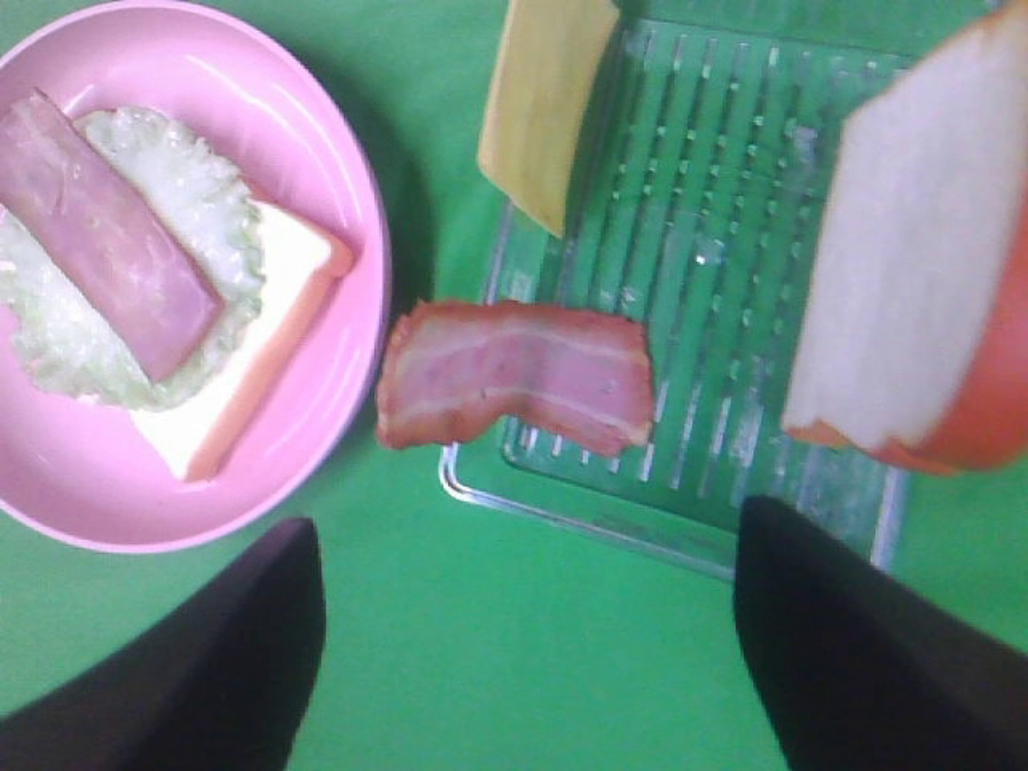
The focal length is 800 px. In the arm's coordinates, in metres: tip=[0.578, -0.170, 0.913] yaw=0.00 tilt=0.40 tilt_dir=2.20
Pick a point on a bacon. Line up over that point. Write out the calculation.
Bacon: pixel (569, 370)
Where the gripper would land: (613, 432)
Error right in the image ≈ -0.016 m
Error up in the image ≈ 0.020 m
Image right, in the arm's axes = (cos(yaw), sin(yaw)) = (cos(0.00), sin(0.00)) = (1.000, 0.000)
Image up, in the arm's axes = (-sin(yaw), cos(yaw)) = (0.000, 1.000)
Move = error right × image right + error up × image up = -0.016 × (1.000, 0.000) + 0.020 × (0.000, 1.000) = (-0.016, 0.020) m
Goal = tip + move = (0.578, -0.170) + (-0.016, 0.020) = (0.562, -0.150) m
Length of the move = √((-0.016)² + 0.020²) = 0.026 m
Lined up already (within 0.02 m)? 0.026 ≥ 0.02, so no
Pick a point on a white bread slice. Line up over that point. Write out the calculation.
White bread slice: pixel (195, 434)
Where the gripper would land: (613, 432)
Error right in the image ≈ -0.159 m
Error up in the image ≈ -0.008 m
Image right, in the arm's axes = (cos(yaw), sin(yaw)) = (cos(0.00), sin(0.00)) = (1.000, 0.000)
Image up, in the arm's axes = (-sin(yaw), cos(yaw)) = (0.000, 1.000)
Move = error right × image right + error up × image up = -0.159 × (1.000, 0.000) + (-0.008) × (0.000, 1.000) = (-0.159, -0.008) m
Goal = tip + move = (0.578, -0.170) + (-0.159, -0.008) = (0.419, -0.178) m
Length of the move = √((-0.159)² + (-0.008)²) = 0.159 m
Lined up already (within 0.02 m)? 0.159 ≥ 0.02, so no
